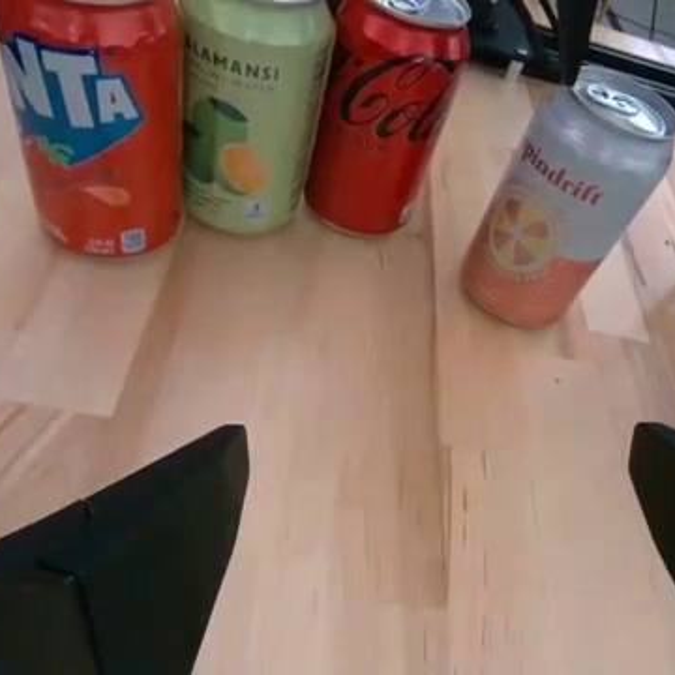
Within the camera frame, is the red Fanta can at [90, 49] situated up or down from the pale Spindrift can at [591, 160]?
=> Up.
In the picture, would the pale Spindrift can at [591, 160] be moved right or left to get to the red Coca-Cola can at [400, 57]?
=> Left.
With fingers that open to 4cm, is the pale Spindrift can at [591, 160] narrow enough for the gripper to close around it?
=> No.
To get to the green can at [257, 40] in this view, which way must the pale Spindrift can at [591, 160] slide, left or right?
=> Left.
